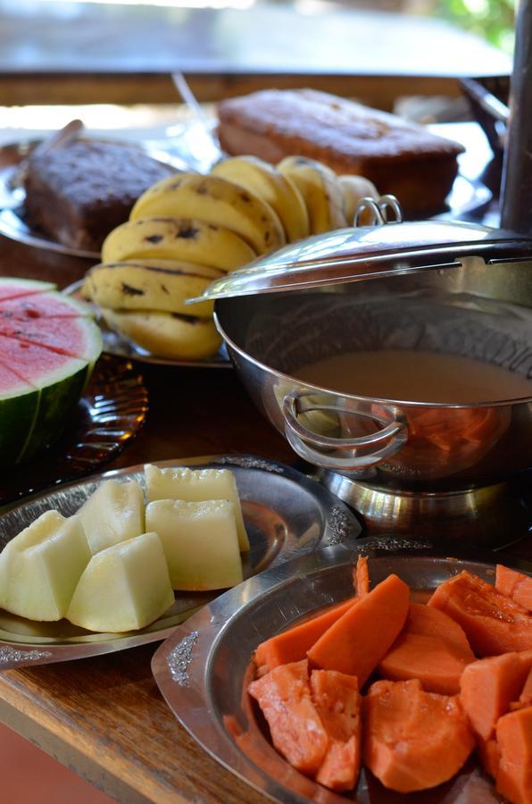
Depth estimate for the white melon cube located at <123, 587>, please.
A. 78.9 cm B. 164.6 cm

A

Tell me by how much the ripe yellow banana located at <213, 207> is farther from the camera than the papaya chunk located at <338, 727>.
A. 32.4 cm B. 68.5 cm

A

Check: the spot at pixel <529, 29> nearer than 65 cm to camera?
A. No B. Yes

A

